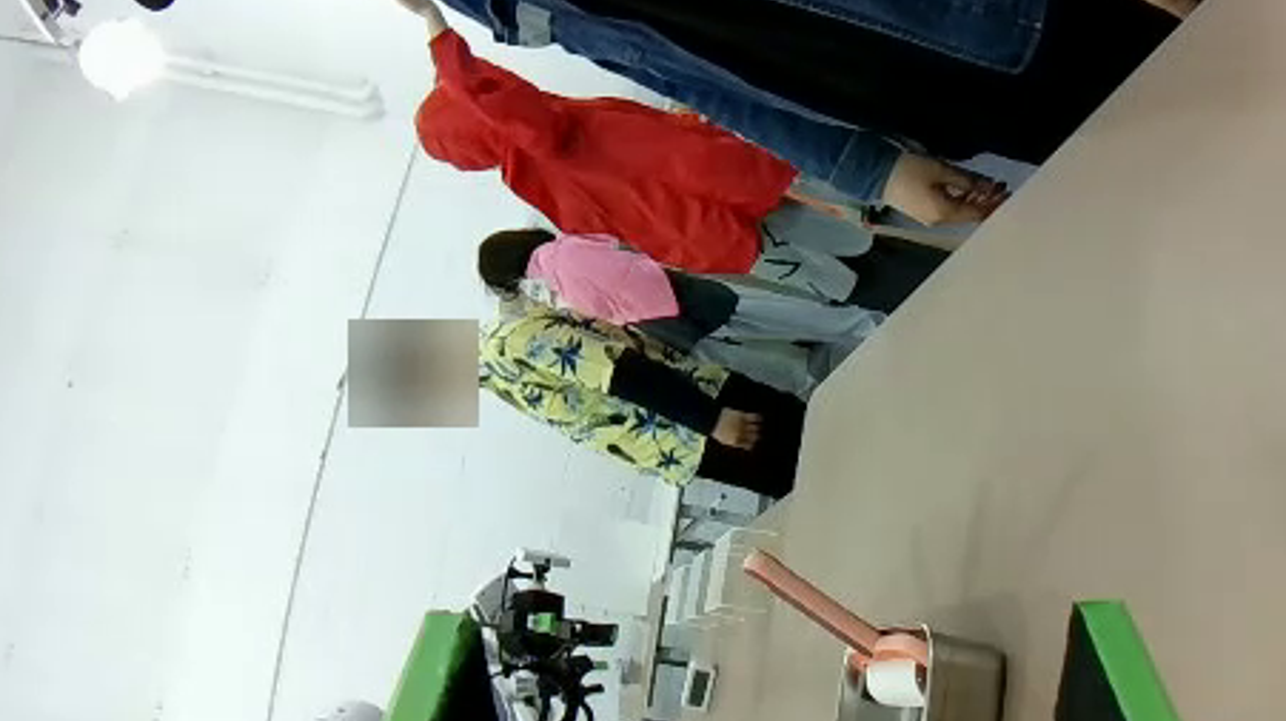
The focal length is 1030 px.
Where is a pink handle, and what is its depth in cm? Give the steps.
Location: (842, 625)
Edge pixels: (747, 557), (873, 645)
Apparent size = sqrt((873 - 747)**2 + (645 - 557)**2) = 154 px
Real size ~ 11.0 cm
Depth = focal length * real size / apparent size = 1030 * 11.0 / 154 = 73.6 cm
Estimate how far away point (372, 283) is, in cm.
450.6
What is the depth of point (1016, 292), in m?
0.764
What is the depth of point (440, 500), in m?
4.433
